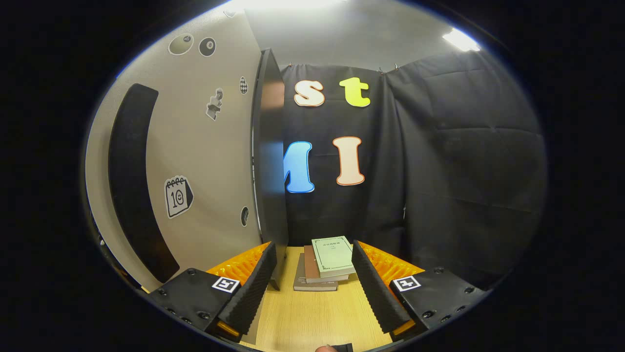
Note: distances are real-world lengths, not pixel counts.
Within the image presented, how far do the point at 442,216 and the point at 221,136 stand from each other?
91.8 centimetres

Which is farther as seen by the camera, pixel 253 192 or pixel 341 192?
pixel 341 192

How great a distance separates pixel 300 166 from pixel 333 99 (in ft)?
1.72

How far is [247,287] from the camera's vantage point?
0.07m

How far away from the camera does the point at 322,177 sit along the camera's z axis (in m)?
0.87

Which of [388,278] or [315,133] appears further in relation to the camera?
[315,133]

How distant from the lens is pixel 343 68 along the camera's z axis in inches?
33.21

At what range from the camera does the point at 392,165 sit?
0.83 m

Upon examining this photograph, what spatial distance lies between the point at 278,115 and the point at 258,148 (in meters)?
0.27

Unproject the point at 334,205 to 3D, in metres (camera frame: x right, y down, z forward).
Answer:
(0.121, 0.170, 0.893)

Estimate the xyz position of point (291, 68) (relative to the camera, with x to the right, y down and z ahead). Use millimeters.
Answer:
(-153, -868, 814)

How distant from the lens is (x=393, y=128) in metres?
0.82

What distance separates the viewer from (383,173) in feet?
2.81

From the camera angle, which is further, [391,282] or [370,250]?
[370,250]

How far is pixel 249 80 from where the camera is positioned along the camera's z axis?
0.27m

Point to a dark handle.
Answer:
(130, 185)

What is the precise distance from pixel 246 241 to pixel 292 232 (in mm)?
622

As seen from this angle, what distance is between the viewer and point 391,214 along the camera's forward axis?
0.85 m
